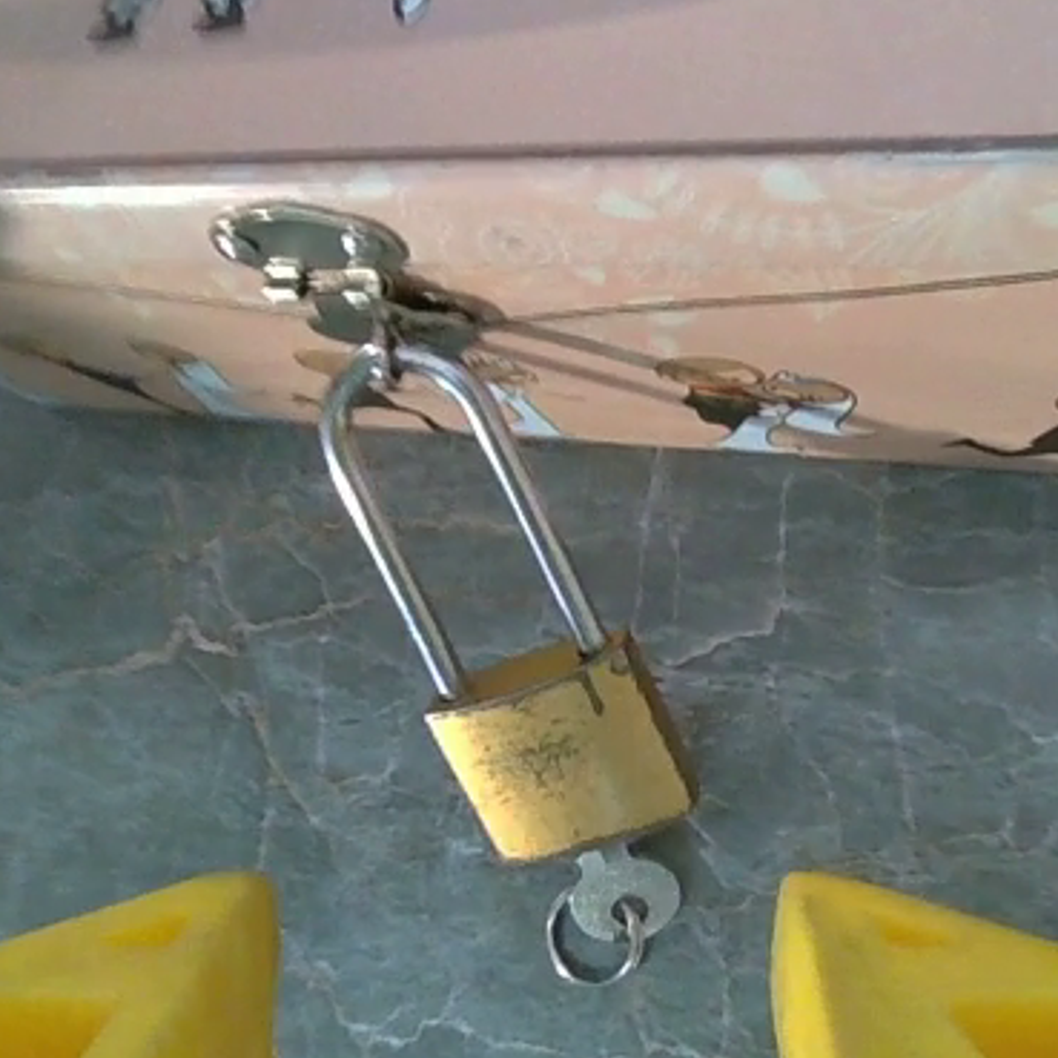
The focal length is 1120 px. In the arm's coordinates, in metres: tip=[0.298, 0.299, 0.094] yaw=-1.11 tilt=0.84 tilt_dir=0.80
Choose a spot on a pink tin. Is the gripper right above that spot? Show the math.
Pink tin: pixel (744, 1)
Spot straight below the gripper: (711, 911)
Error right in the image: about 0.026 m
Error up in the image: about 0.079 m
Image right, in the arm's axes = (cos(yaw), sin(yaw)) = (cos(-1.11), sin(-1.11)) = (0.445, -0.896)
Image up, in the arm's axes = (-sin(yaw), cos(yaw)) = (0.896, 0.445)
Move = error right * image right + error up * image up = 0.026 * (0.445, -0.896) + 0.079 * (0.896, 0.445) = (0.082, 0.012) m
Target = tip + move = (0.298, 0.299) + (0.082, 0.012) = (0.380, 0.311) m
Length of the move = sqrt(0.082^2 + 0.012^2) = 0.083 m
Lined up (within 0.02 m)? 0.083 >= 0.02, so no
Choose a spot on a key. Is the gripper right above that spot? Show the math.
Key: pixel (606, 913)
Spot straight below the gripper: (711, 911)
Error right in the image: about -0.015 m
Error up in the image: about 0.000 m
Image right, in the arm's axes = (cos(yaw), sin(yaw)) = (cos(-1.11), sin(-1.11)) = (0.445, -0.896)
Image up, in the arm's axes = (-sin(yaw), cos(yaw)) = (0.896, 0.445)
Move = error right * image right + error up * image up = -0.015 * (0.445, -0.896) + 0.000 * (0.896, 0.445) = (-0.007, 0.013) m
Target = tip + move = (0.298, 0.299) + (-0.007, 0.013) = (0.291, 0.312) m
Length of the move = sqrt((-0.007)^2 + 0.013^2) = 0.015 m
Lined up (within 0.02 m)? 0.015 < 0.02, so yes
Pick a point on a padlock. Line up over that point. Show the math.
Padlock: pixel (557, 741)
Spot straight below the gripper: (711, 911)
Error right in the image: about -0.013 m
Error up in the image: about 0.022 m
Image right, in the arm's axes = (cos(yaw), sin(yaw)) = (cos(-1.11), sin(-1.11)) = (0.445, -0.896)
Image up, in the arm's axes = (-sin(yaw), cos(yaw)) = (0.896, 0.445)
Move = error right * image right + error up * image up = -0.013 * (0.445, -0.896) + 0.022 * (0.896, 0.445) = (0.014, 0.021) m
Target = tip + move = (0.298, 0.299) + (0.014, 0.021) = (0.312, 0.320) m
Length of the move = sqrt(0.014^2 + 0.021^2) = 0.025 m
Already lined up (within 0.02 m)? 0.025 >= 0.02, so no
